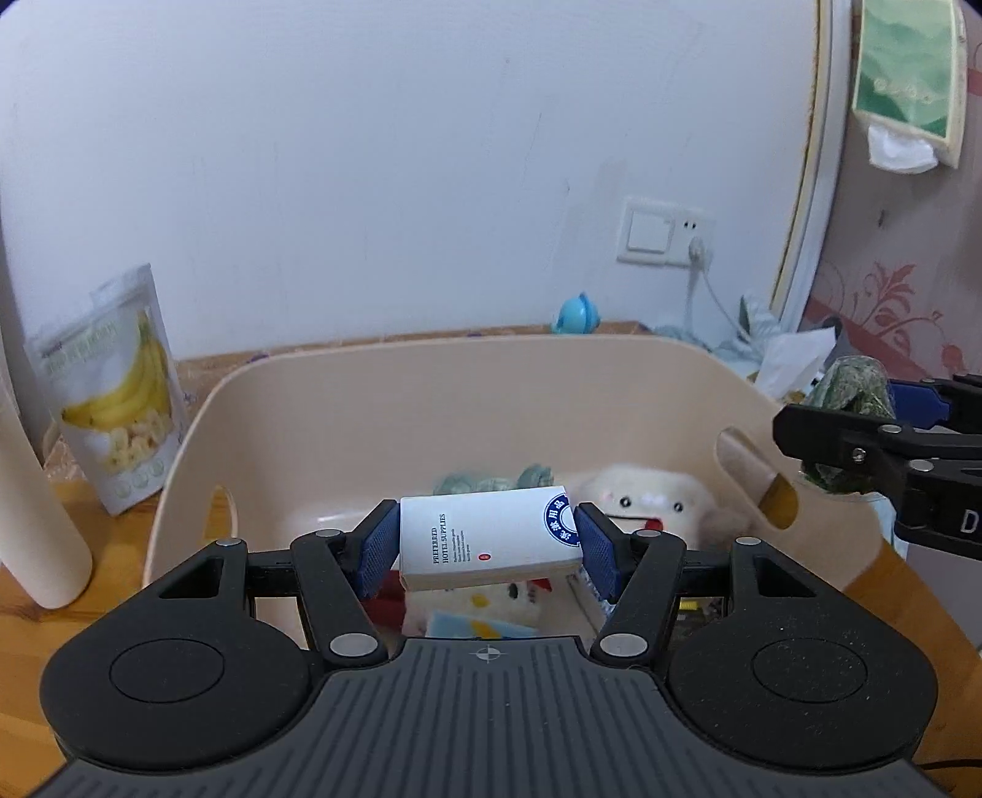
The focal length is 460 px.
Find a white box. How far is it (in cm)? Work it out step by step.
Position in the image: (488, 534)
Edge pixels: (485, 492), (492, 584)
Apparent size = sqrt((492 - 485)^2 + (584 - 492)^2) = 92 px
True size ≈ 3.0 cm
Distance from the camera = focal length * true size / apparent size = 460 * 3.0 / 92 = 15.0 cm
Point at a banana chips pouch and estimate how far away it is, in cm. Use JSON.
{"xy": [115, 393], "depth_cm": 24.0}
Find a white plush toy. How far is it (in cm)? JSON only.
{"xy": [644, 498], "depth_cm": 24.0}
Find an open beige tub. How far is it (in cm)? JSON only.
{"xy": [431, 387], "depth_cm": 26.2}
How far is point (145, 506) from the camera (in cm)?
26.6
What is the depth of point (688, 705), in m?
0.05
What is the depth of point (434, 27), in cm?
35.0
